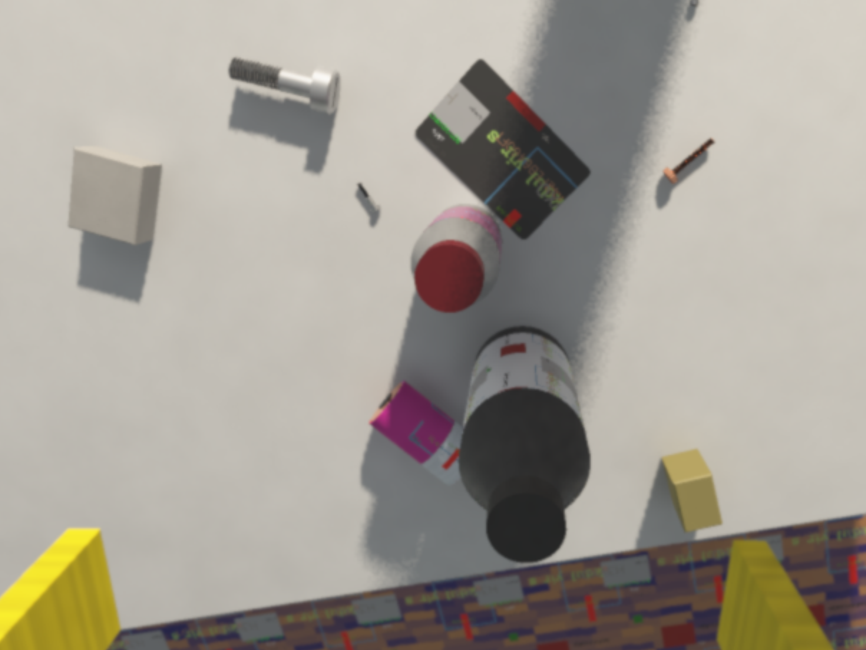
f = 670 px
Would the tool's pointing direction hit within 2 cm of the bottle at (458, 258)?
[A] No
[B] Yes
-> B
Would the tool's pointing direction hit within 3 cm of the bottle at (524, 442)?
[A] No
[B] Yes
-> A
Would the tool's pointing direction hit within 4 cm of the bolt at (369, 198)?
[A] Yes
[B] No
-> B
How far the fingers are from the battery?
[A] 46.6 cm
[B] 28.5 cm
-> B
What forward advance puts the fingertips level with the bottle at (524, 442)?
[A] 28.1 cm
[B] 15.8 cm
-> B
How far is it from the fingertips to the bolt at (291, 82)?
[A] 22.0 cm
[B] 31.1 cm
-> B
To point the jaws dead-on at the card, how much should they move horizontally and vertically in the gripper's own frame?
[A] 1.8 cm right / 4.5 cm up
[B] 1.8 cm right / 4.5 cm down
-> A
